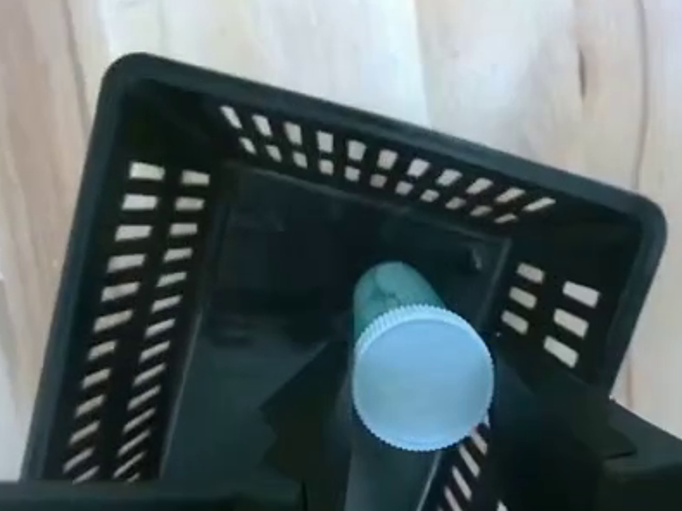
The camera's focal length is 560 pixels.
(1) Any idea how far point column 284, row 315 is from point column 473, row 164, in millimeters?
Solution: 79
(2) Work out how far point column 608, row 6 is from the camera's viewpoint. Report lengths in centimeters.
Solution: 15.2
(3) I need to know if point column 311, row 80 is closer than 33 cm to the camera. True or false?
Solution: True.
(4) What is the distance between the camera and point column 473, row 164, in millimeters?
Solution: 110
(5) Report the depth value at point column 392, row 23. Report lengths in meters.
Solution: 0.156
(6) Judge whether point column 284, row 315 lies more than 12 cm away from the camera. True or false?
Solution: True.
